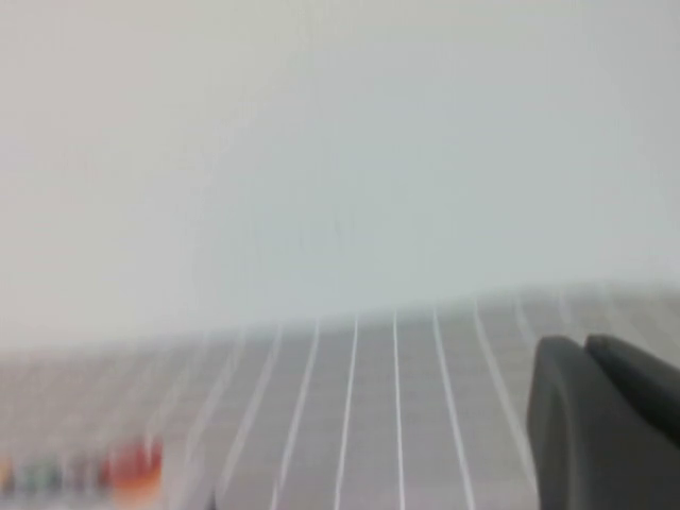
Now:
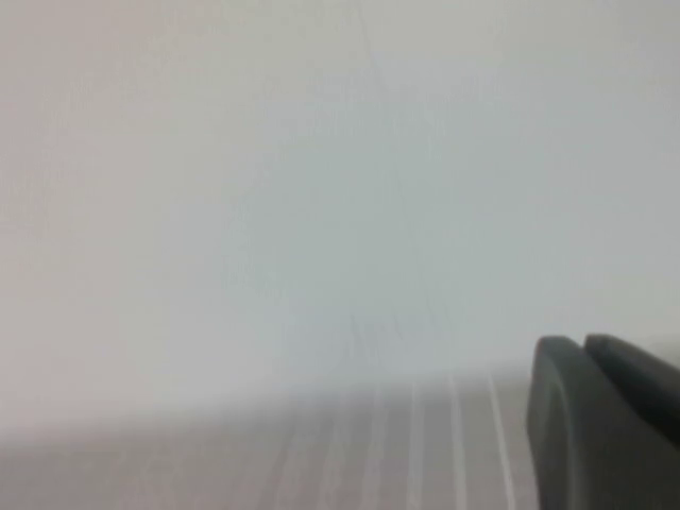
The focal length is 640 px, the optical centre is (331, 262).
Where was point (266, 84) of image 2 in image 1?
out of view
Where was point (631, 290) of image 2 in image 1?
[534, 210]
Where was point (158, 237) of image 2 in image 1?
[49, 109]
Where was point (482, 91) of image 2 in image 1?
out of view
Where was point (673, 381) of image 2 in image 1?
on the gripper
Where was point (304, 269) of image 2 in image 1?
[205, 160]
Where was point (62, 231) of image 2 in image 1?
out of view
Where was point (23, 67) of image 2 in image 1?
out of view
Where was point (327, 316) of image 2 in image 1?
[226, 218]
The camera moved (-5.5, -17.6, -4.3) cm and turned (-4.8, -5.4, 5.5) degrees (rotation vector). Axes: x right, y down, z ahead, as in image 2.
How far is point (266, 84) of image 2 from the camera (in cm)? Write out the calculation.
In image 1: out of view, so can't triangulate
Depth ≈ 67.3 cm
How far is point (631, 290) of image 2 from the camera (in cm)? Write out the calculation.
In image 1: (534, 210)
Lens distortion: small
With the camera's turn undone = (534, 210) rotated by (4.8, 5.4, -5.5) degrees = (597, 130)
Shift in y = 130 − 290 = -160 px
Pixels from centre = 130 − 262 = -132 px
Depth = (focal length × move down − pixels from centre × move ahead) / shift = (640 × (-17.6) − (-132) × (-4.3)) / (-160) = (-11264 − 567.6) / (-160) = -11831.6 / (-160) = 73.9 cm
